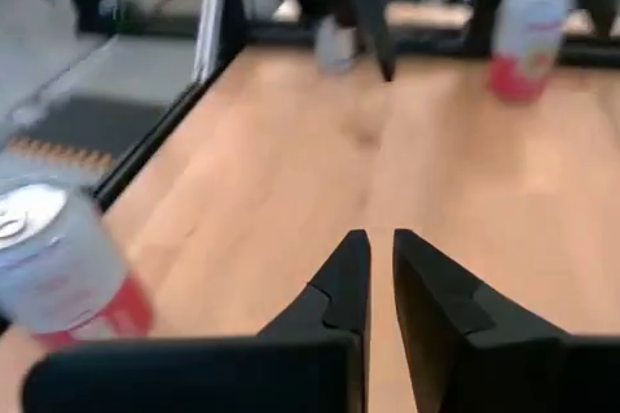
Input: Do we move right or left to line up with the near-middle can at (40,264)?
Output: left
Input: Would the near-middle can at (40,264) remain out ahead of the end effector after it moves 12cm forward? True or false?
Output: false
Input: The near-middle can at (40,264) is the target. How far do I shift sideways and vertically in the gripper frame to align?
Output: left by 15.9cm, down by 5.8cm
